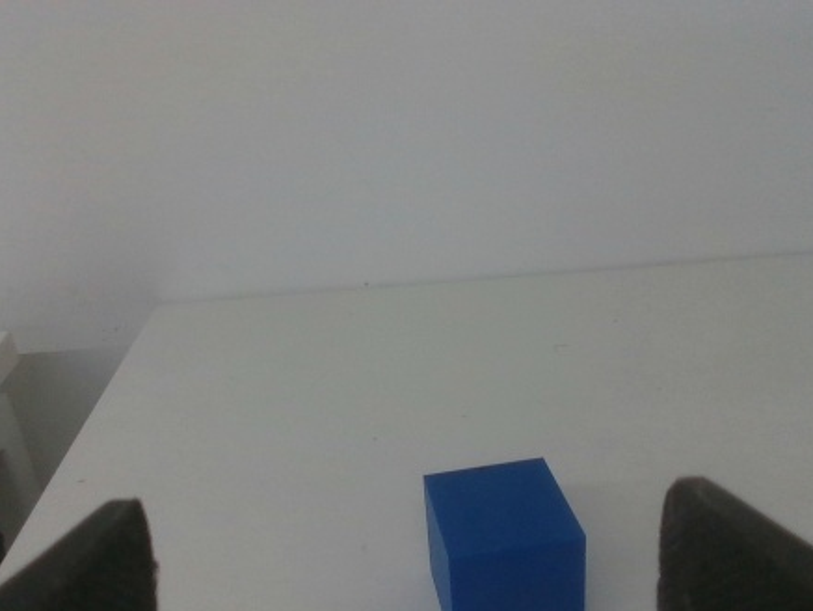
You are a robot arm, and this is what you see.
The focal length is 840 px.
Right now, the blue cube is 0.182 m from the gripper tips.
